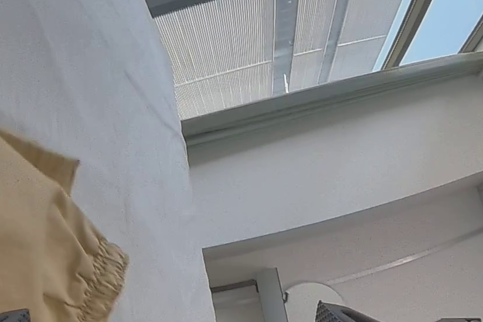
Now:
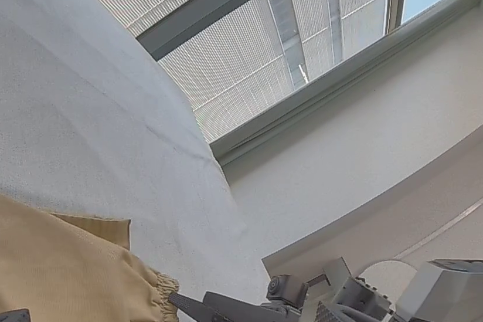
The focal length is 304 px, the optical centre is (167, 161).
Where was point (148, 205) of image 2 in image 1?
[103, 156]
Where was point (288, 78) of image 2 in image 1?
[269, 83]
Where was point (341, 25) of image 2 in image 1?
[335, 51]
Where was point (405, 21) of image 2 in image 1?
[403, 65]
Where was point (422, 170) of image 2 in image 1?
[373, 208]
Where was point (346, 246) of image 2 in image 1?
[282, 259]
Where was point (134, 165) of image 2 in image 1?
[100, 105]
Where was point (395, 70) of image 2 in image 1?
[376, 106]
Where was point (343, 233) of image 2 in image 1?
[281, 247]
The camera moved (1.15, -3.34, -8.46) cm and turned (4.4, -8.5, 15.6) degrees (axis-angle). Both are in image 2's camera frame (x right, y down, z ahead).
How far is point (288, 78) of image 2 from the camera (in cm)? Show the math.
In image 1: (269, 83)
Lens distortion: too large to triangulate
Depth ≈ 199.9 cm
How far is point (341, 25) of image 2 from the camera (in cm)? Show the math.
In image 1: (335, 51)
Lens distortion: too large to triangulate
Depth ≈ 174.6 cm
